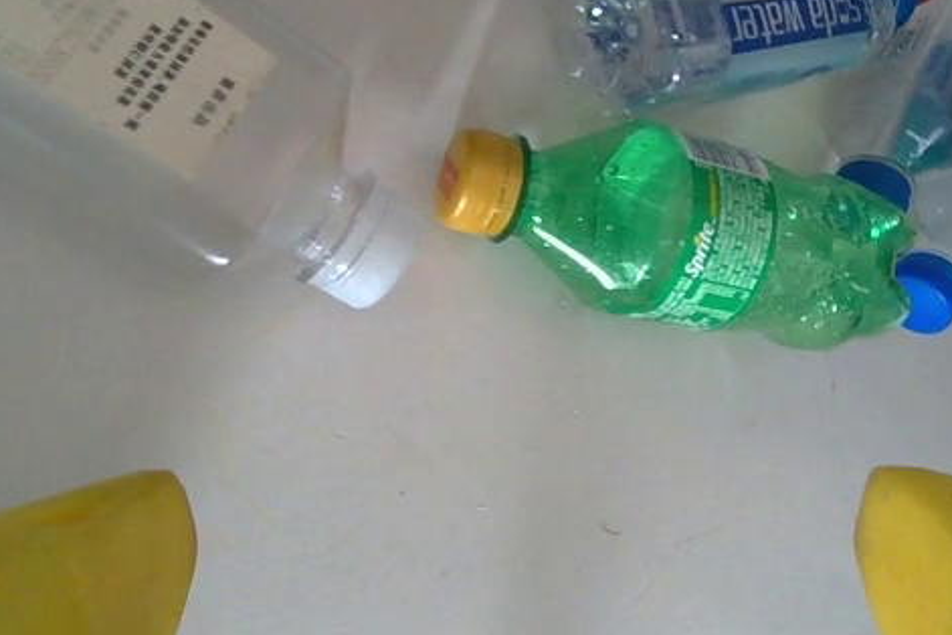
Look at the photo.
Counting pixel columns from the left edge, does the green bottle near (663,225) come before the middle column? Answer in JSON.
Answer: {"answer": "no"}
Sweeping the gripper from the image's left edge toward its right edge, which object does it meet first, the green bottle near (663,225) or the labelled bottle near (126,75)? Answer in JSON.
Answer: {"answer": "the labelled bottle"}
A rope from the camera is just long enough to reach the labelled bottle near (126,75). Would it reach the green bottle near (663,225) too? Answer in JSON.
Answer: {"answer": "no"}
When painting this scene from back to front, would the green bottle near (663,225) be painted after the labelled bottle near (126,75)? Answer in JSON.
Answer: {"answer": "no"}
